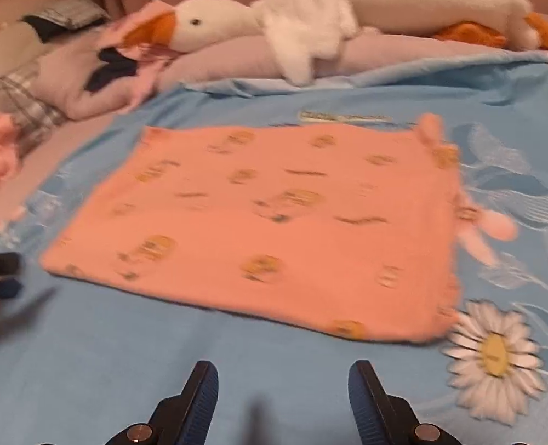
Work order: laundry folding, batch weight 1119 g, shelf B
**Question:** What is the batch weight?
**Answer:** The batch weight is 1119 g.

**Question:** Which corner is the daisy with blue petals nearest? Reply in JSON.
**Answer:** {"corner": "bottom right", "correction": "the daisy's petals are white, not blue"}

**Question:** I need to know which is nearer the camera, the point at 334,386 or the point at 449,23.
**Answer:** The point at 334,386.

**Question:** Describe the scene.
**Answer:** A folded orange-pink cloth with small printed designs lies on blue flower-patterned fabric. Behind it are pink fabric and white plush toys with orange parts. Dark gripper tips show at the bottom edge.

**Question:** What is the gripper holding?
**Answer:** Nothing

**Question:** How far from the camera would you say the white plush goose at 370,11 is? No need to be exact.
**Answer:** 48 cm.

**Question:** Could you estimate how far the point at 508,229 is from the camera? No need to be exact.
**Answer:** 20 cm.

**Question:** between the point at 310,309 and the point at 86,279 which is further from camera
**Answer:** The point at 86,279.

